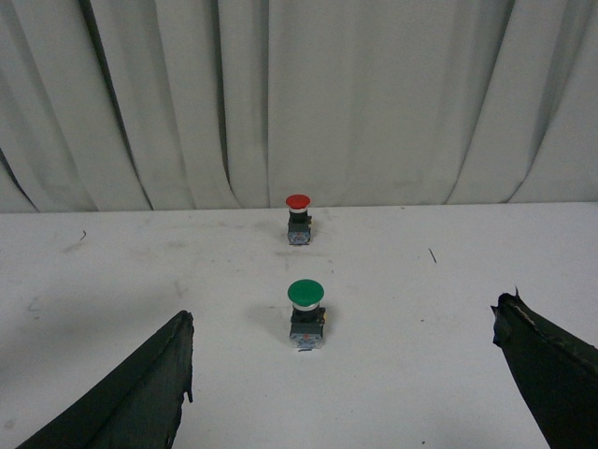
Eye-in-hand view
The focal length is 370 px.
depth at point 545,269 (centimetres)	53.4
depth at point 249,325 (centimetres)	46.1
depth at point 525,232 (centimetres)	61.8
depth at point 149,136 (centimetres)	62.5
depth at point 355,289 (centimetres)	51.2
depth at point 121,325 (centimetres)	47.0
